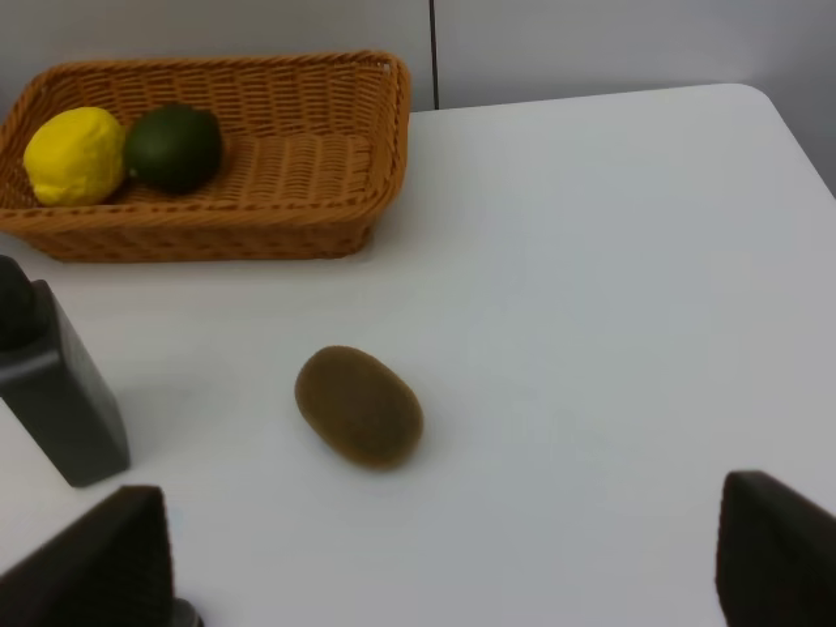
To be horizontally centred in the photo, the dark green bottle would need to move right.
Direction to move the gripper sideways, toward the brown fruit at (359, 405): left.
